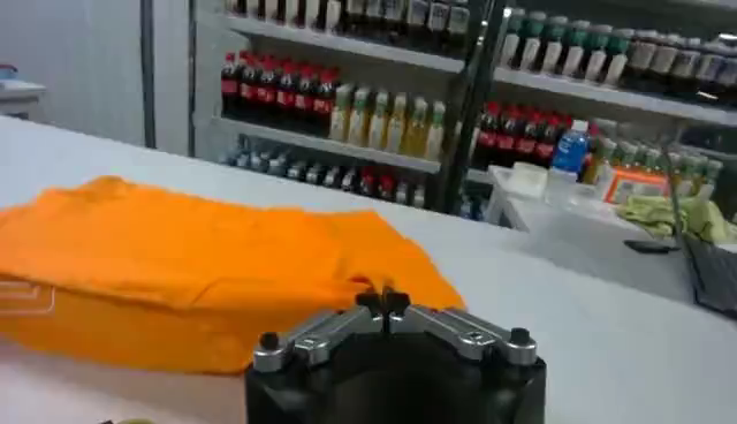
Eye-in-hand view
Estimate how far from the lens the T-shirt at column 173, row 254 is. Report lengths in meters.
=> Around 0.428 m.
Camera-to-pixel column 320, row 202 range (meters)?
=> Around 0.660 m.
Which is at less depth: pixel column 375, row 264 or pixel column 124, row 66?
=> Pixel column 375, row 264.
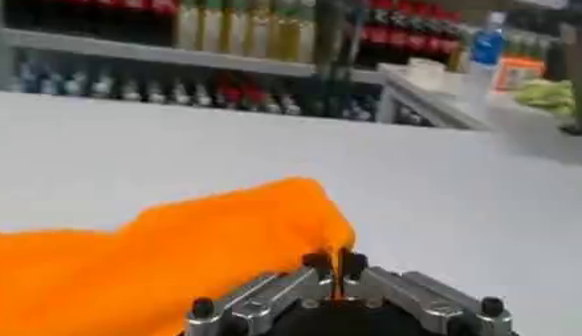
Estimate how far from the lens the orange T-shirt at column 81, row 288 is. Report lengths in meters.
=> Around 0.265 m.
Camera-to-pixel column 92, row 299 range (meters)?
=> Around 0.258 m.
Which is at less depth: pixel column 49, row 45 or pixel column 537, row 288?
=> Pixel column 537, row 288.
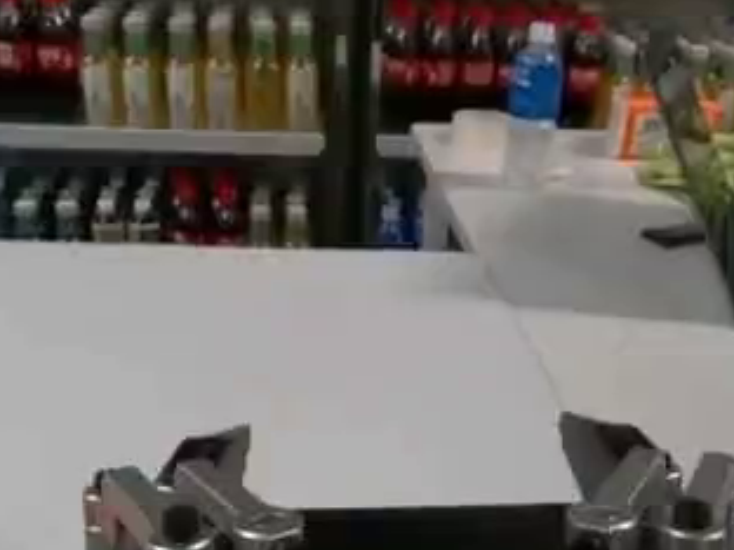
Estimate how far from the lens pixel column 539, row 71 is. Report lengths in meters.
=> Around 0.946 m.
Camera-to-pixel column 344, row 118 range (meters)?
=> Around 1.347 m.
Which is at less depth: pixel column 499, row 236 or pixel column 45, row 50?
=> Pixel column 499, row 236.
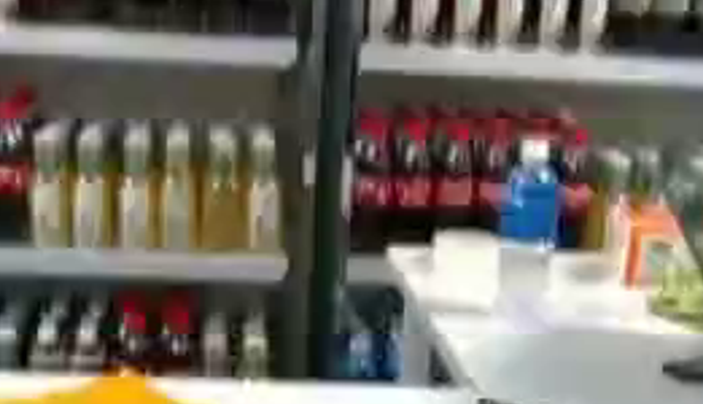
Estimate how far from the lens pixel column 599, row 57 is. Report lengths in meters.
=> Around 1.560 m.
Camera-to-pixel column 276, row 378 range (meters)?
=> Around 1.529 m.
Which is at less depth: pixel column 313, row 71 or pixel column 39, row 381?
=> Pixel column 39, row 381.
